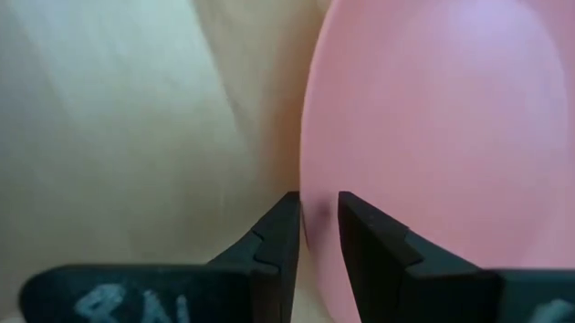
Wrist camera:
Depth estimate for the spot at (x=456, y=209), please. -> roughly 14.8 centimeters
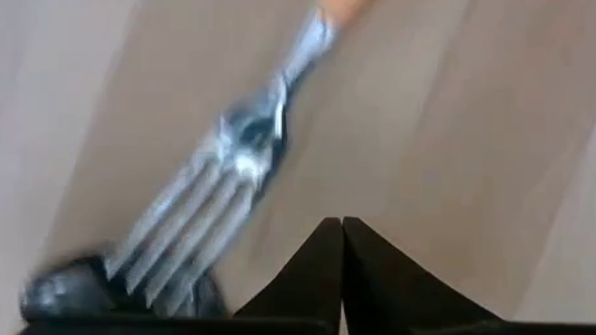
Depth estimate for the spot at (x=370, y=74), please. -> roughly 12.8 centimeters
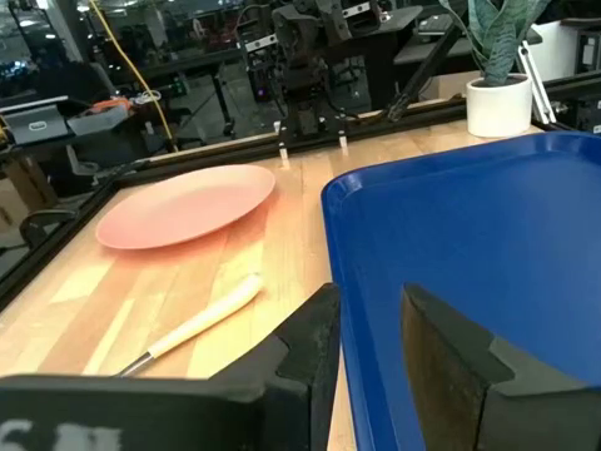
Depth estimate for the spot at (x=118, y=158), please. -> roughly 287.9 centimeters
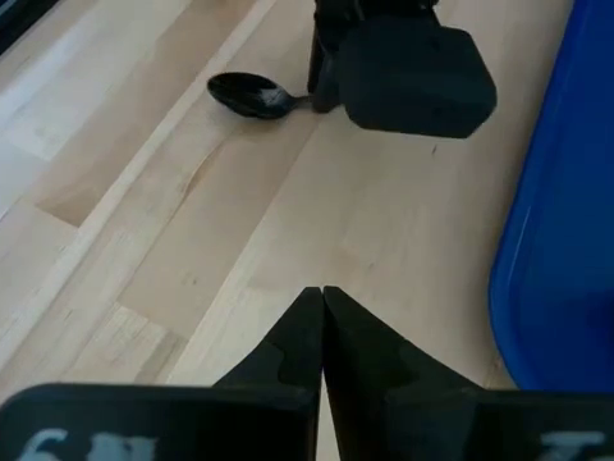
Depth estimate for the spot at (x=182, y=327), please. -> roughly 21.0 centimeters
